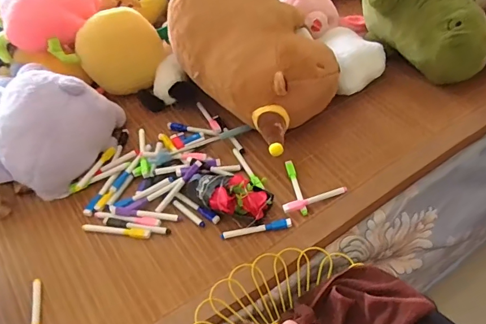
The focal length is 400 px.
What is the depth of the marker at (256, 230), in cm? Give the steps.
Edge pixels: (220, 236), (292, 222)
Physical size across the line of sight ≈ 11.6 cm
Size in the image = √((292 - 220)² + (236 - 222)²) = 73 px
Depth = focal length × physical size / size in the image = 400 × 11.6 / 73 = 63.6 cm
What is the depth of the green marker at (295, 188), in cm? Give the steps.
Edge pixels: (287, 160), (306, 216)
Physical size across the line of sight ≈ 9.9 cm
Size in the image = √((306 - 287)² + (216 - 160)²) = 59 px
Depth = focal length × physical size / size in the image = 400 × 9.9 / 59 = 67.1 cm
